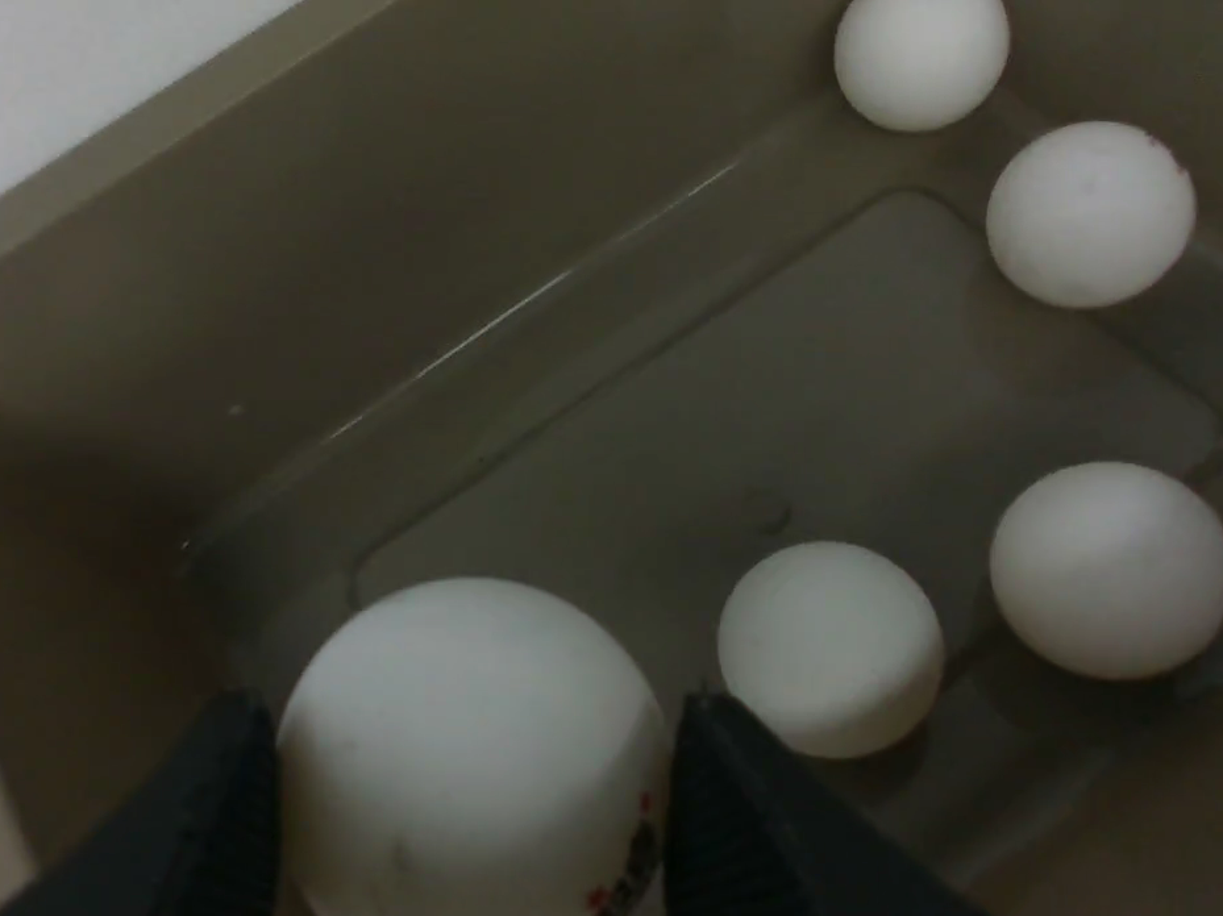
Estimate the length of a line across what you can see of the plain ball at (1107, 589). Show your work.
True size ≈ 4.5 cm
Opposite edges: (1086, 674), (1138, 465)
Size in pixels = sqrt((1138 - 1086)^2 + (674 - 465)^2) = 215 px
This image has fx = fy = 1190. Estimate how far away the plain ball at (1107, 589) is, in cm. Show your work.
Distance from the camera = focal length * true size / size in pixels = 1190 * 4.5 / 215 = 24.9 cm
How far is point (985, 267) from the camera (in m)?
0.32
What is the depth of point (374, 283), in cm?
29.9
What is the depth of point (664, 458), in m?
0.31
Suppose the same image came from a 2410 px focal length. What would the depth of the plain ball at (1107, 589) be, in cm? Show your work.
Distance from the camera = focal length * true size / size in pixels = 2410 * 4.5 / 215 = 50.4 cm
